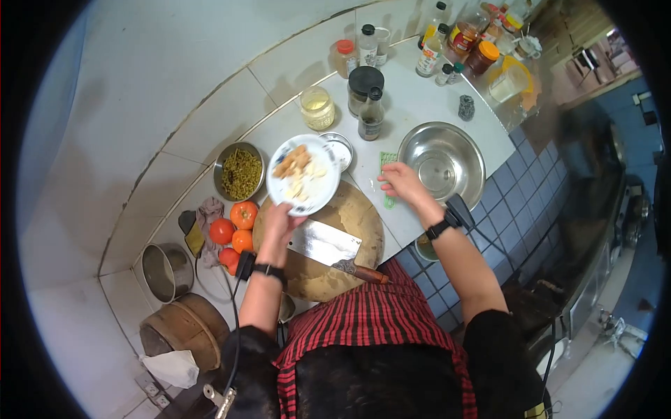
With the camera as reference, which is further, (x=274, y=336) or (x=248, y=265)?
(x=248, y=265)

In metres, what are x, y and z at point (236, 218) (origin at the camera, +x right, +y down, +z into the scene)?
(-0.316, 0.027, 0.580)

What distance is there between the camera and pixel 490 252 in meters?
1.42

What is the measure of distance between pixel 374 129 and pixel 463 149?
0.928 ft

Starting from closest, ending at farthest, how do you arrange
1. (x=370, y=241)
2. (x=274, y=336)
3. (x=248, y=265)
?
(x=274, y=336) → (x=248, y=265) → (x=370, y=241)

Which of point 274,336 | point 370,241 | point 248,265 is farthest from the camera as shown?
point 370,241

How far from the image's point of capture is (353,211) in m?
0.58

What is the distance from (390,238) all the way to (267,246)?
0.37 metres

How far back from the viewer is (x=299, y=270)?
1.951 ft

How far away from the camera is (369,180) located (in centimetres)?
64.9

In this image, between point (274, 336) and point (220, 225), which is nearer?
point (274, 336)

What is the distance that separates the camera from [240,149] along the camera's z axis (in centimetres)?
62.9

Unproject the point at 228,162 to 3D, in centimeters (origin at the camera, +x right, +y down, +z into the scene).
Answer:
(-37.6, -15.3, 61.6)

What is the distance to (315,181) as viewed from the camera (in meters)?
0.50

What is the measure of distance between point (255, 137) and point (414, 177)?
1.825ft

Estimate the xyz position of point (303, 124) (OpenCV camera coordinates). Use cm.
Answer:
(-14.1, -29.5, 69.2)

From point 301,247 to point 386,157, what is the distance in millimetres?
361

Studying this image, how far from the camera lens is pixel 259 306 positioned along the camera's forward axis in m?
0.36

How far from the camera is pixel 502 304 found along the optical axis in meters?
0.28

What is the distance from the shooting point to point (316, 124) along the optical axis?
578 mm

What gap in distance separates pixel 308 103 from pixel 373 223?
40.8 centimetres

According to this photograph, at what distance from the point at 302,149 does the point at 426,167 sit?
1.273 ft
